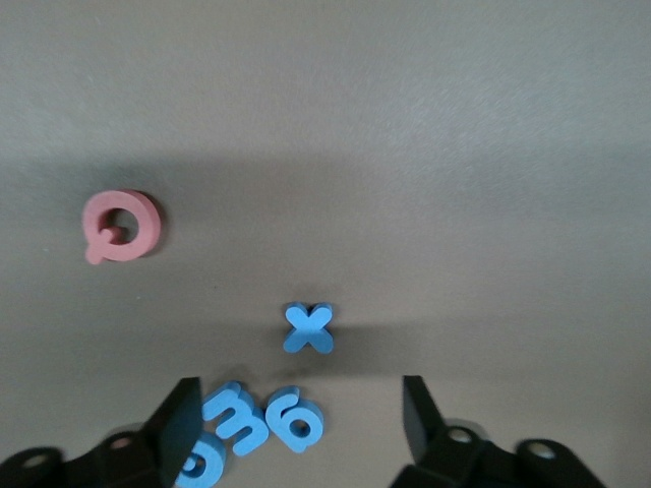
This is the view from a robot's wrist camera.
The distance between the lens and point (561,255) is 194 mm.
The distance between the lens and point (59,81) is 173 mm.
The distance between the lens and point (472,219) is 189 mm.
